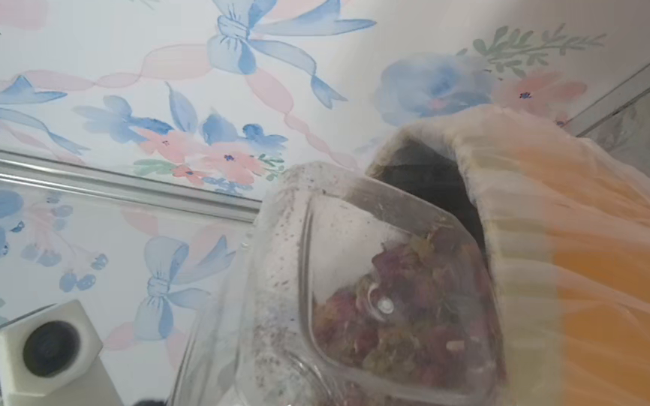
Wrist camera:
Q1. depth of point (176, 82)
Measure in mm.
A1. About 593 mm

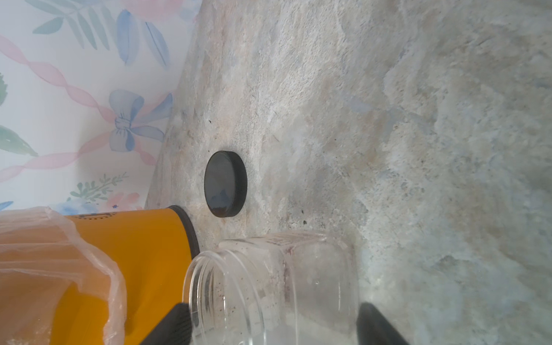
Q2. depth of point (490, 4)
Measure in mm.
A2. About 168 mm

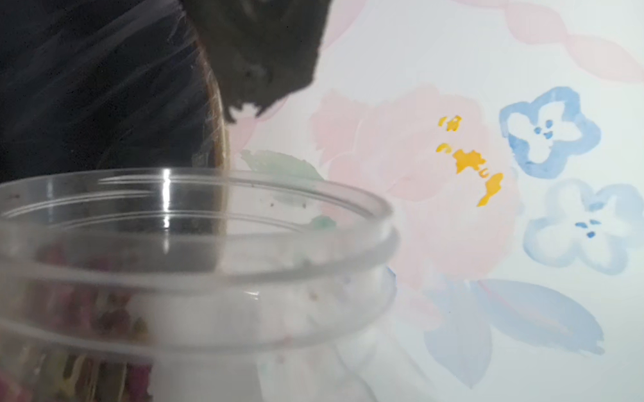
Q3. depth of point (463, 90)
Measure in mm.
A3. About 390 mm

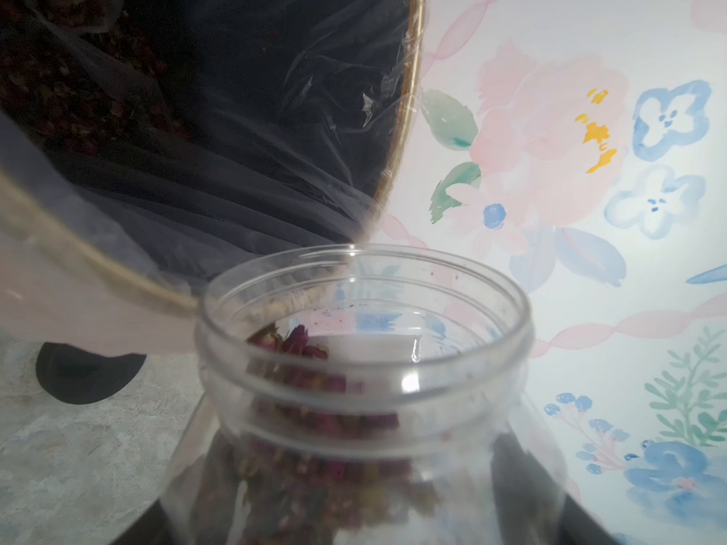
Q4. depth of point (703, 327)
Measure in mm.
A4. About 321 mm

